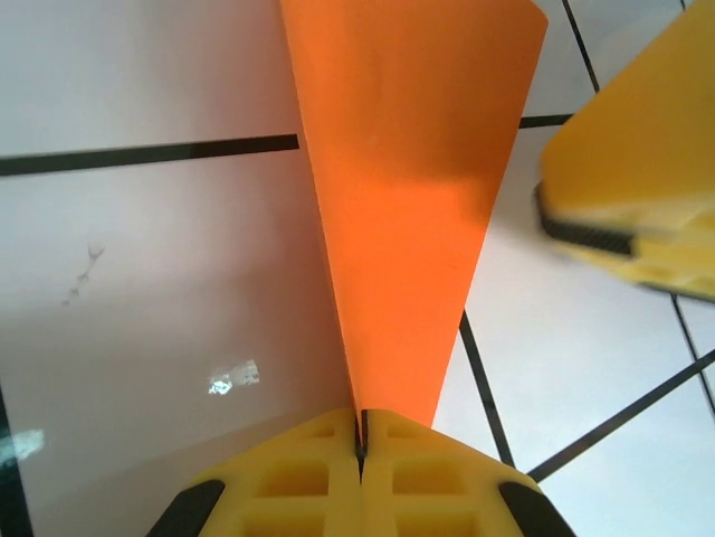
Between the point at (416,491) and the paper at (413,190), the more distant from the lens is the paper at (413,190).
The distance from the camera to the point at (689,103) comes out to 6.4 cm.
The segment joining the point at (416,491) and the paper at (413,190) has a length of 7.5 cm.
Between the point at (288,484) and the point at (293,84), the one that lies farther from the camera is the point at (293,84).
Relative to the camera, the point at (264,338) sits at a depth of 9.4 cm.
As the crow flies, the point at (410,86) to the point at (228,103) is 5.4 cm.
